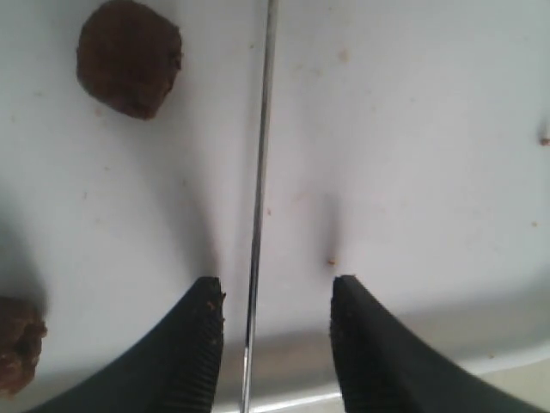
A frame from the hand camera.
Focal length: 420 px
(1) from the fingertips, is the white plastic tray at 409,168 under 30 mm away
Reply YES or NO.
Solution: NO
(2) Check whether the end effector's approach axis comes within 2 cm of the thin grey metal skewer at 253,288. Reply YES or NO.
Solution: YES
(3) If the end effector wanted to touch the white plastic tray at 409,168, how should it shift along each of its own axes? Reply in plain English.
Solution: In the end effector's own frame, reaching the white plastic tray at 409,168 takes a move of 4.0 cm to the right, 3.4 cm up and 2.3 cm forward.
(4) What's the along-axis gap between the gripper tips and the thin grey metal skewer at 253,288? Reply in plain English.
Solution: The forward offset of the thin grey metal skewer at 253,288 from the gripper's fingertips along the gripper's axis is 1.1 cm.
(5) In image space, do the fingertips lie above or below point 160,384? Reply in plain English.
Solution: The fingertips appear above point 160,384 in the photo.
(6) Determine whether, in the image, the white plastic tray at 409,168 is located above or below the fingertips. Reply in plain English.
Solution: The white plastic tray at 409,168 appears above the fingertips in the image.
